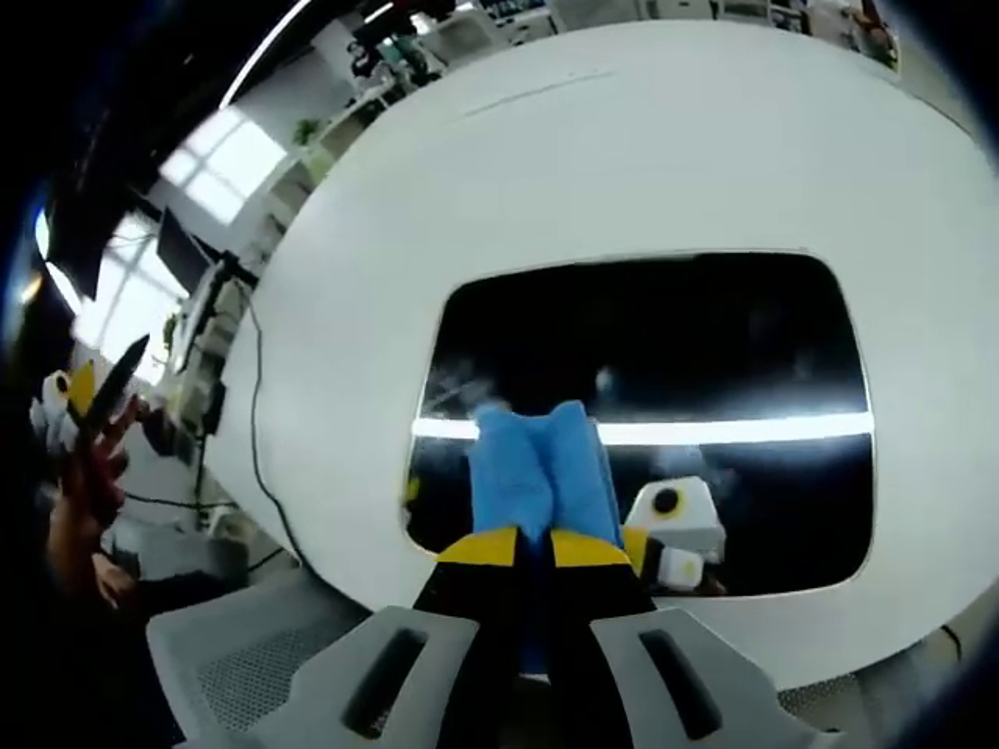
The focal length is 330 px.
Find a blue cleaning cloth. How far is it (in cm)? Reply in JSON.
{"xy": [539, 467], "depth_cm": 11.4}
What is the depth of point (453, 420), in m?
0.17
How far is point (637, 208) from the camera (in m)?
0.17
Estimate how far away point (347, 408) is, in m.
0.22
